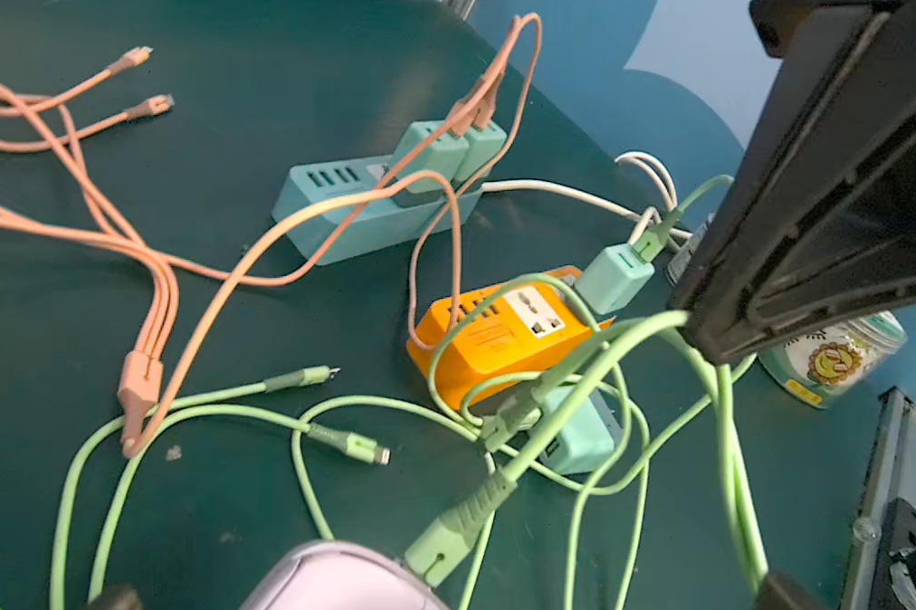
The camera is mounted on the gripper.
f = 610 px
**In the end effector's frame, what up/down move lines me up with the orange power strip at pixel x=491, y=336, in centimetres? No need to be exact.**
down: 10 centimetres

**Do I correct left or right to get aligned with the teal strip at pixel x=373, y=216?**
left

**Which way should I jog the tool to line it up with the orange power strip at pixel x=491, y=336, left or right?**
right

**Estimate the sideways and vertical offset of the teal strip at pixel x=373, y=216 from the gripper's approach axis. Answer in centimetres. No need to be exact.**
left: 4 centimetres, down: 6 centimetres

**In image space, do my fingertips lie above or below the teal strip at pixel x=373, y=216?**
below

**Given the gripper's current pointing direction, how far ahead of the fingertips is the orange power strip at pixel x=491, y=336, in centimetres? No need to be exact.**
20 centimetres

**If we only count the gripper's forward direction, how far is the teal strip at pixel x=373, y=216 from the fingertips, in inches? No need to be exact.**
10 inches

